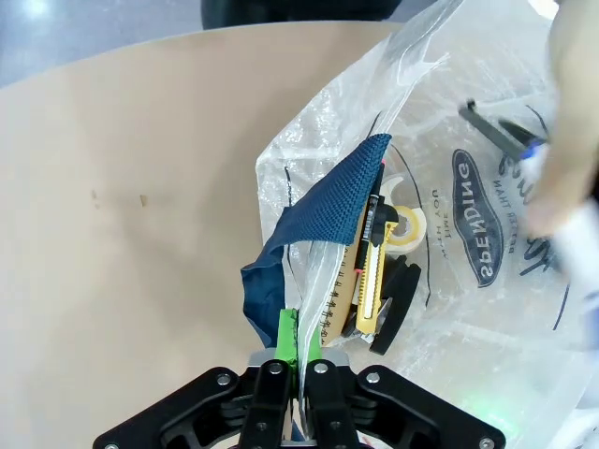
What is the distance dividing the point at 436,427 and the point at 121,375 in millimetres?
344

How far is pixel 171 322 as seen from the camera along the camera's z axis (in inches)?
13.22

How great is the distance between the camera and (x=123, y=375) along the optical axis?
0.314 m

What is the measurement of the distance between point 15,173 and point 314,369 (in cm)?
37.8

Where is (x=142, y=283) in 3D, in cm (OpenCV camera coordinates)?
(-15.6, 5.4, 32.8)

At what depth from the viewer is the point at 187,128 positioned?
1.140ft

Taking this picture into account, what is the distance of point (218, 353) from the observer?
350mm

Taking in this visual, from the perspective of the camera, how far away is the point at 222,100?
1.181ft

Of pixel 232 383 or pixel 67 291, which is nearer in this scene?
pixel 232 383

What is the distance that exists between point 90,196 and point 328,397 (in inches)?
12.84

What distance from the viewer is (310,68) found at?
39.6 cm

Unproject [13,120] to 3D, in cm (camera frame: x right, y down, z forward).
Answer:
(-32.3, -13.0, 28.2)

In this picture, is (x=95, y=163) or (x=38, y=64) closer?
(x=95, y=163)

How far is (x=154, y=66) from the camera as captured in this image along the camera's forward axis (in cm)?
33.5

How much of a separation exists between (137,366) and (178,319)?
0.236 ft

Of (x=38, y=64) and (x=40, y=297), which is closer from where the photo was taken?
(x=40, y=297)

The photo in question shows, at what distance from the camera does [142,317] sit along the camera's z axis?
326 millimetres
